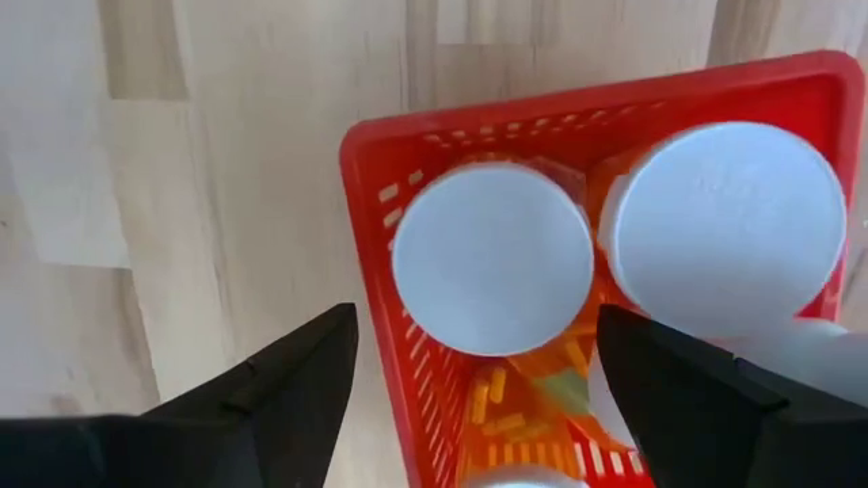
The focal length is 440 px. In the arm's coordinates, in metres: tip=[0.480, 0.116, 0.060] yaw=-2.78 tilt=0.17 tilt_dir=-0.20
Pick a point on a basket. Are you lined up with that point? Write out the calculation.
Basket: at (794, 92)
Where the gripper would land: (483, 319)
Gap right in the image ≈ 0.066 m
Gap up in the image ≈ 0.053 m
Image right, in the arm's axes = (cos(yaw), sin(yaw)) = (cos(-2.78), sin(-2.78)) = (-0.935, -0.354)
Image up, in the arm's axes = (-sin(yaw), cos(yaw)) = (0.354, -0.935)
Move = gap right × image right + gap up × image up = 0.066 × (-0.935, -0.354) + 0.053 × (0.354, -0.935) = (-0.043, -0.073) m
Goal = tip + move = (0.480, 0.116) + (-0.043, -0.073) = (0.437, 0.043) m
Distance to move = √((-0.043)² + (-0.073)²) = 0.085 m
Lined up (within 0.02 m)? 0.085 ≥ 0.02, so no
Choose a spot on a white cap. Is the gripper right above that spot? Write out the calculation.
White cap: at (492, 252)
Where the gripper would land: (483, 319)
Gap right in the image ≈ 0.002 m
Gap up in the image ≈ 0.020 m
Image right, in the arm's axes = (cos(yaw), sin(yaw)) = (cos(-2.78), sin(-2.78)) = (-0.935, -0.354)
Image up, in the arm's axes = (-sin(yaw), cos(yaw)) = (0.354, -0.935)
Move = gap right × image right + gap up × image up = 0.002 × (-0.935, -0.354) + 0.020 × (0.354, -0.935) = (0.005, -0.019) m
Goal = tip + move = (0.480, 0.116) + (0.005, -0.019) = (0.485, 0.097) m
Distance to move = √(0.005² + (-0.019)²) = 0.01965 m
Lined up (within 0.02 m)? 0.01965 < 0.02, so yes
